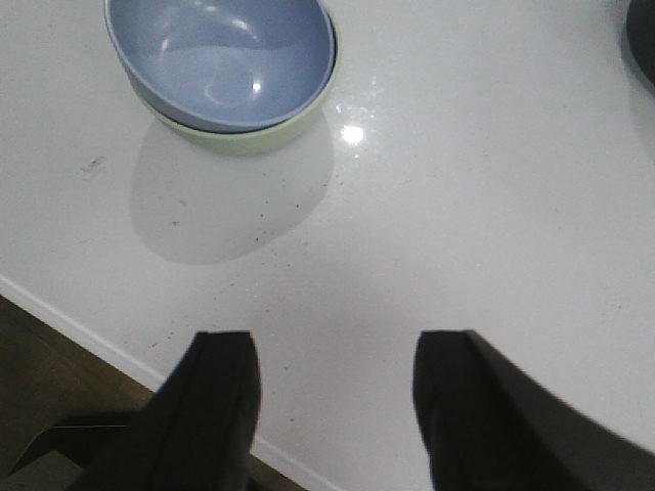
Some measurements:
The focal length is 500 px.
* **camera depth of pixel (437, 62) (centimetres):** 39
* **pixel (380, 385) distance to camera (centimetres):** 30
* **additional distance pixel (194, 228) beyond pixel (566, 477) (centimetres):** 27
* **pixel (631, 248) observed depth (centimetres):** 34
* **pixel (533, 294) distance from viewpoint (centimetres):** 32
